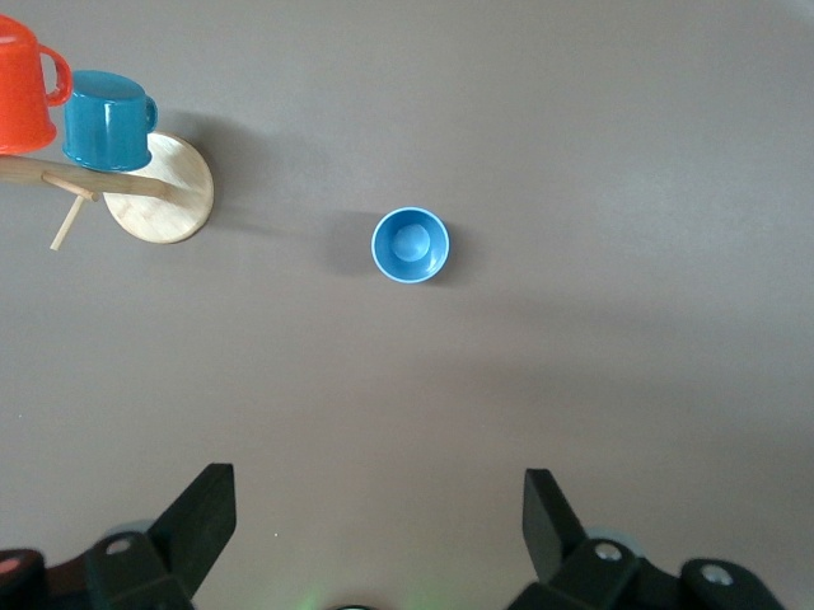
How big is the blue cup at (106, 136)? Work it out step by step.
Actual span: about 8.7 cm
Endpoints: (101, 171), (117, 75)
Span in the image = sqrt((117 - 101)^2 + (171 - 75)^2) = 97 px
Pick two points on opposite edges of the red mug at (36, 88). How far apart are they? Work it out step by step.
Actual span: about 7.1 cm
Endpoints: (36, 38), (36, 149)
Span in the image = 149 - 38 = 111 px
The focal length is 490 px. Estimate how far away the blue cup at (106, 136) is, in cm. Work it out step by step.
Depth = focal length * actual span / span in the image = 490 * 8.7 / 97 = 43.9 cm
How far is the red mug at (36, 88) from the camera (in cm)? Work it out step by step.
Depth = focal length * actual span / span in the image = 490 * 7.1 / 111 = 31.3 cm
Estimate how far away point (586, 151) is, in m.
0.587
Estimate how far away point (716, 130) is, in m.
0.582
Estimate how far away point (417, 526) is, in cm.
67.8
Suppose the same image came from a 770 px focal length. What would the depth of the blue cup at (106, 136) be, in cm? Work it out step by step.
Depth = focal length * actual span / span in the image = 770 * 8.7 / 97 = 69.1 cm
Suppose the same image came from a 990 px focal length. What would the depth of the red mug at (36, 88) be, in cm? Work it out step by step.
Depth = focal length * actual span / span in the image = 990 * 7.1 / 111 = 63.3 cm
